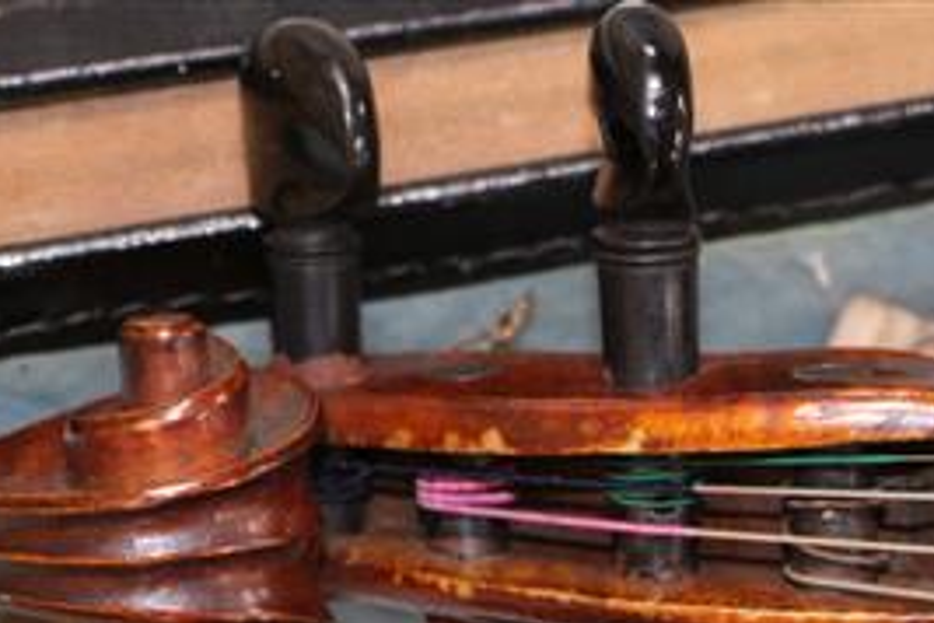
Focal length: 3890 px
distance the scroll volute located at (155, 519) to the ebony tuning peg located at (309, 176) ... 4.4 cm
viewer distance to the ebony tuning peg located at (309, 176) ... 39.8 cm
depth reading for the scroll volute ... 37.5 cm
